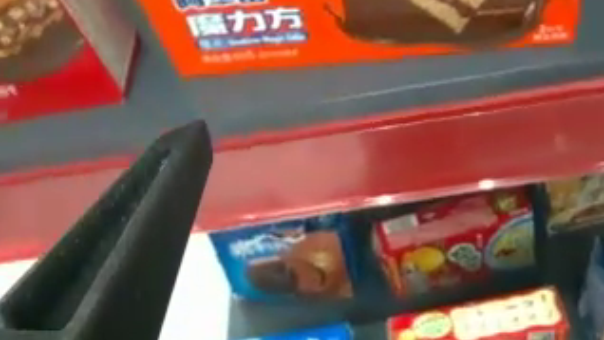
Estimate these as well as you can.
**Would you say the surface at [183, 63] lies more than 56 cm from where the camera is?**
no

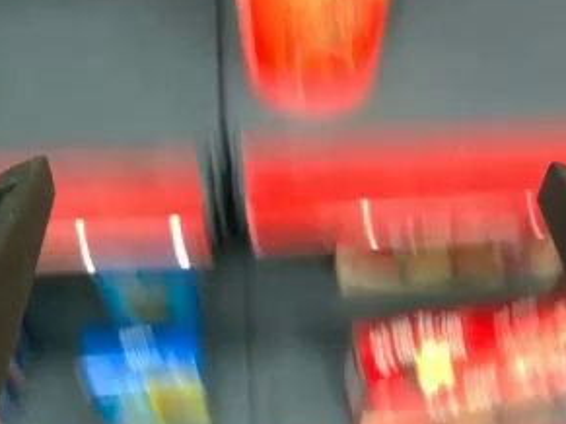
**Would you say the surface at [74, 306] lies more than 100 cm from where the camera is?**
no

